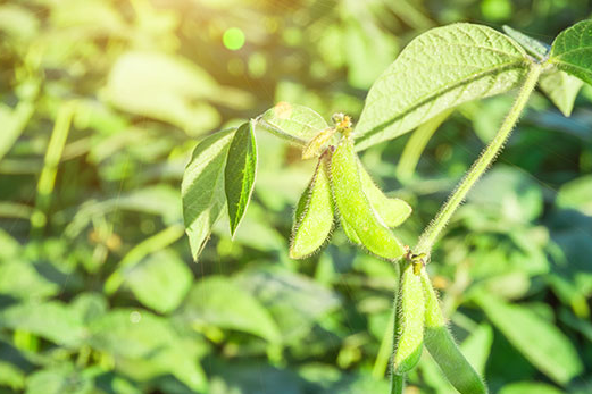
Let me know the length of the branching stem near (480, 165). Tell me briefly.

I'd guess 0.072 m.

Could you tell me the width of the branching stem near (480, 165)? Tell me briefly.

That'd be about 0.004 m.

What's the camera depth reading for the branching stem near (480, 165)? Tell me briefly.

Its depth is about 0.355 m.

